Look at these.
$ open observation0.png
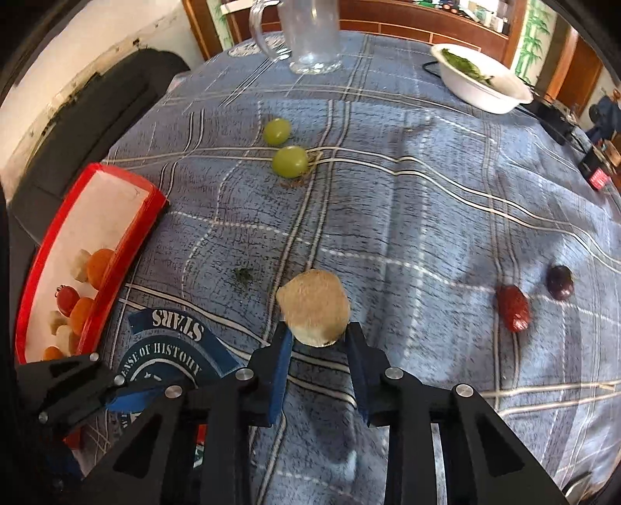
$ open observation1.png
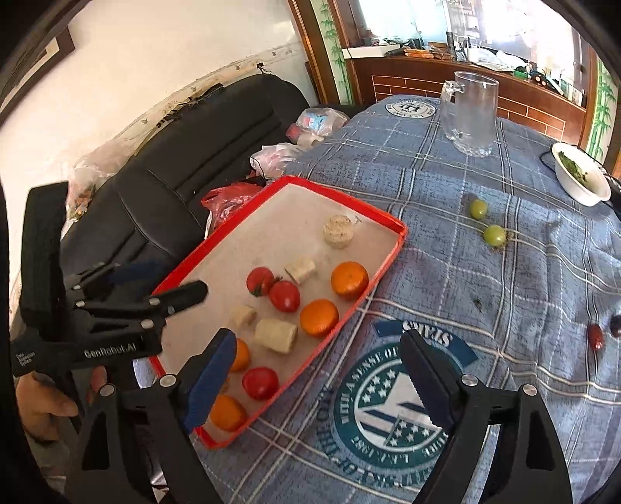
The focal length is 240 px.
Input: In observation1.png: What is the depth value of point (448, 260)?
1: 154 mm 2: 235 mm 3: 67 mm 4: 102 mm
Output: 2
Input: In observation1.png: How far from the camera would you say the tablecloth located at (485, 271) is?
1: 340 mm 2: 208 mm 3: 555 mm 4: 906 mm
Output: 2
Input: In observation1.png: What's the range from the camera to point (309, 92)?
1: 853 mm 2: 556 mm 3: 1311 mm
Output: 3
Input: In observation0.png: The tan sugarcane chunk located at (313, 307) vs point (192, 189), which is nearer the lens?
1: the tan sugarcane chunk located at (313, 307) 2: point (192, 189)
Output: 1
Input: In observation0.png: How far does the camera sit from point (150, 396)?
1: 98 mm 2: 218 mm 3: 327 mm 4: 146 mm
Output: 1
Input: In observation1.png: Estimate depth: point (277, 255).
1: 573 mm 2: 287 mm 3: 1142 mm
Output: 2
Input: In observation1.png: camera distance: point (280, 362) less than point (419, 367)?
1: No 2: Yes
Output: 1
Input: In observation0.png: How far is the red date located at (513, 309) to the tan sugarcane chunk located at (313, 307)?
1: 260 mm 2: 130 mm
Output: 2
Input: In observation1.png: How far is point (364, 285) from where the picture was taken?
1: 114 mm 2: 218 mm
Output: 2
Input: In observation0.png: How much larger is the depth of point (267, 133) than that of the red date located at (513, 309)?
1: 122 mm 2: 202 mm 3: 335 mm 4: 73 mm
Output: 4
